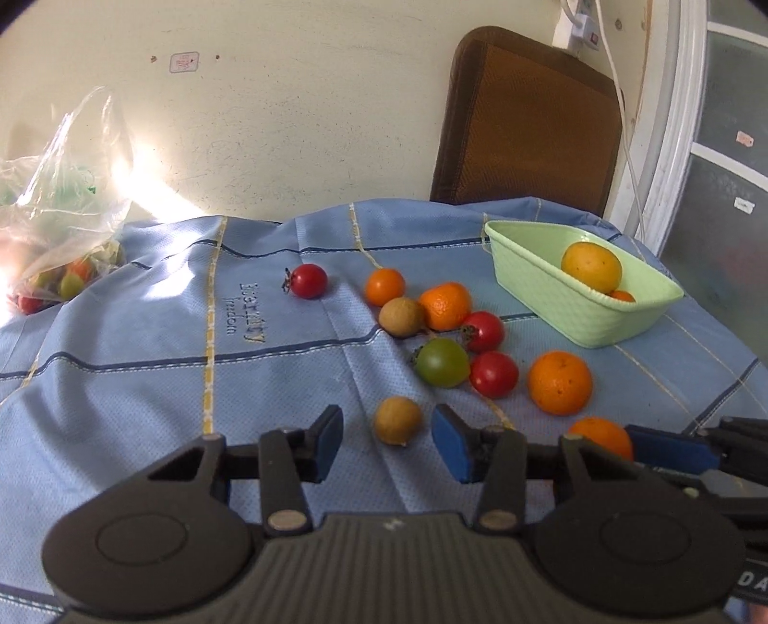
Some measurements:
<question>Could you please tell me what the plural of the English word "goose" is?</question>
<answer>The plural of "goose" is "geese".</answer>
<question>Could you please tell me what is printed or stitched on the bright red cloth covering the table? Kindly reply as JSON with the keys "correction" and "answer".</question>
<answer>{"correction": "The cloth is blue, not bright red.", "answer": "It has a denim-like design with yellow and dark stitched-looking lines and some lettering."}</answer>
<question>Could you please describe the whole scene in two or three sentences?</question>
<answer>Small round fruits and tomatoes in red, orange, green and brown are scattered on a blue, denim-patterned cloth, with a light green basket holding a few more on the right. A clear plastic bag sits on the left, and a brown panel that looks like a chair back stands against a pale wall. Dark gripper parts fill the bottom of the view, with one small brown fruit between the two blue-tipped fingers.</answer>
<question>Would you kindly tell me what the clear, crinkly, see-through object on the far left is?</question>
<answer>It is a plastic bag with some colourful items inside.</answer>
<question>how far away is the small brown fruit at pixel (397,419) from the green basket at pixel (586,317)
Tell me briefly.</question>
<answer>Just about 16.8 centimeters.</answer>
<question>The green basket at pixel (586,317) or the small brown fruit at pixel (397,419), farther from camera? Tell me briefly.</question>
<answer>The green basket.</answer>
